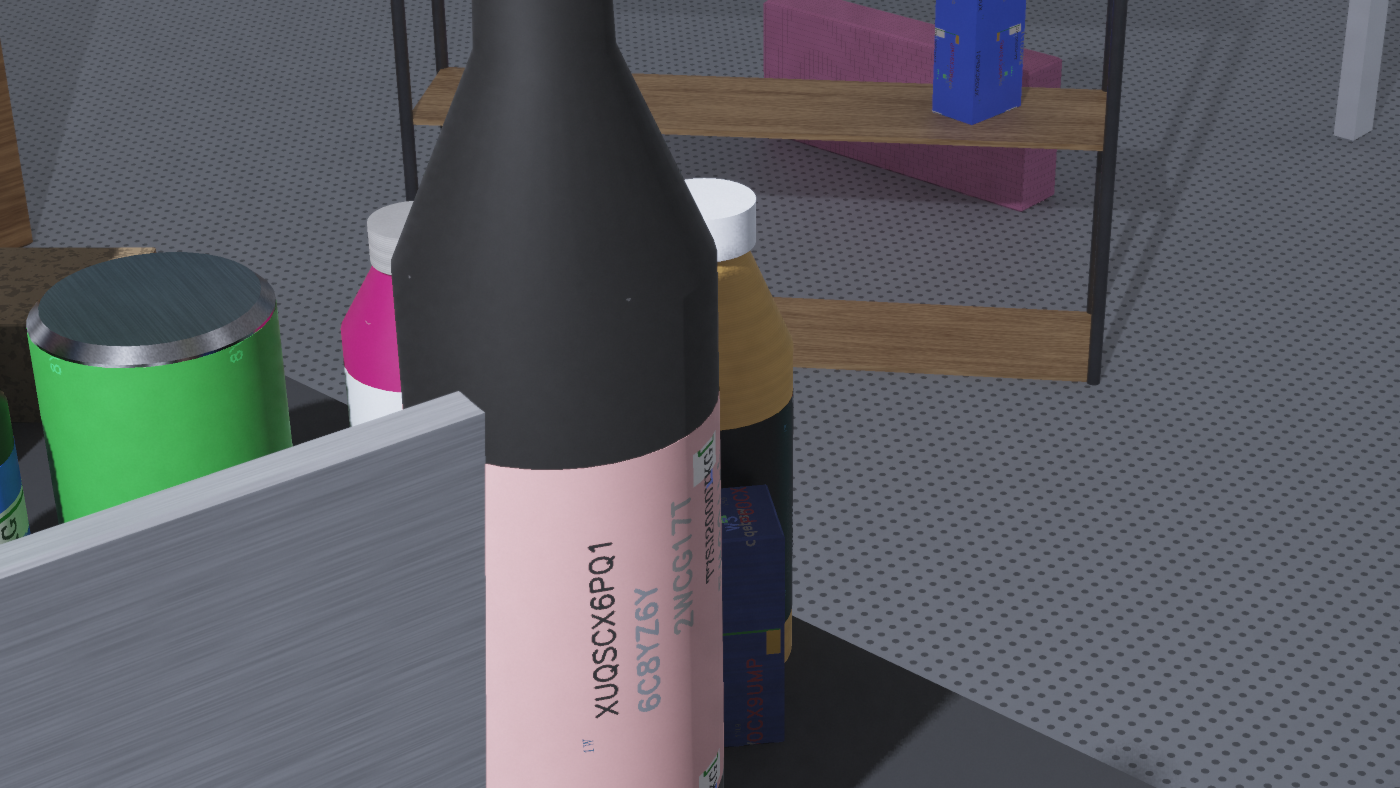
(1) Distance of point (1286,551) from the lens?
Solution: about 7.9 ft
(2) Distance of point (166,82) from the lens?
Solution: about 12.1 ft
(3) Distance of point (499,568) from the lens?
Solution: about 1.8 ft
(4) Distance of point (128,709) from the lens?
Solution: about 1.3 ft
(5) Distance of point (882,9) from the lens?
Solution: about 13.0 ft
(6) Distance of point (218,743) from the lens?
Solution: about 1.3 ft
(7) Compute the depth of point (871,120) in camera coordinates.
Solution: about 8.8 ft
